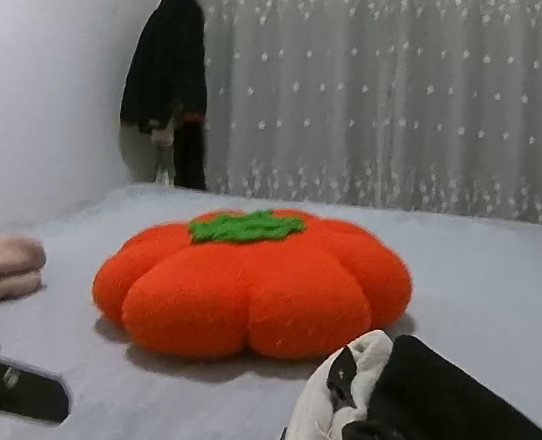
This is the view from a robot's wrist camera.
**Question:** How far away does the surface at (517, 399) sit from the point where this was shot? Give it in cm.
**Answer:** ~40.4 centimeters.

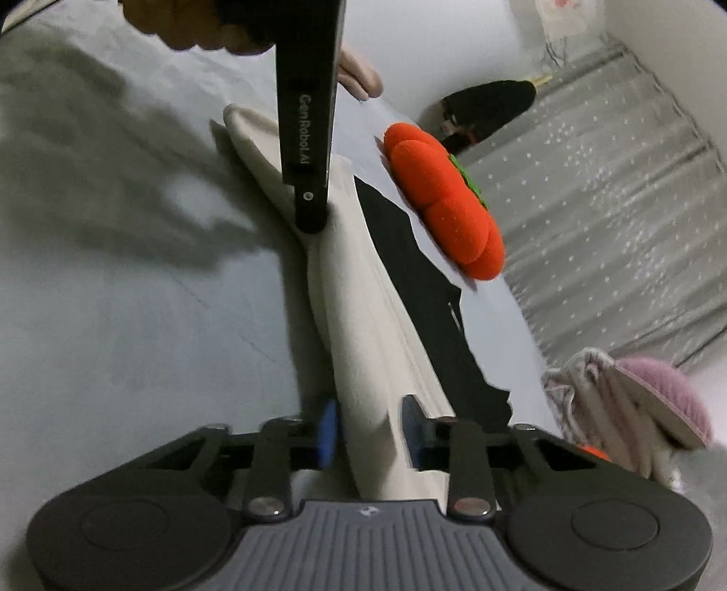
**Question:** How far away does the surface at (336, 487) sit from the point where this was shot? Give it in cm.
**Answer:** ~12.9 centimeters.

